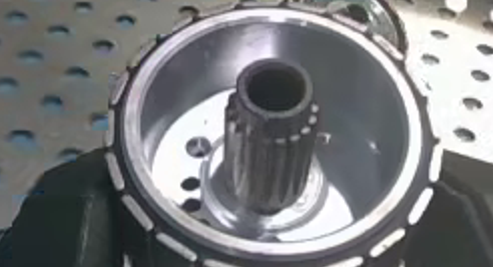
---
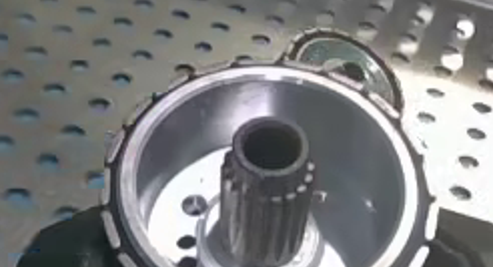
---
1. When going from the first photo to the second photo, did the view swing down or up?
up
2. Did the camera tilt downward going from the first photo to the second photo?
no
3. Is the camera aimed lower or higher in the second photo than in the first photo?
higher
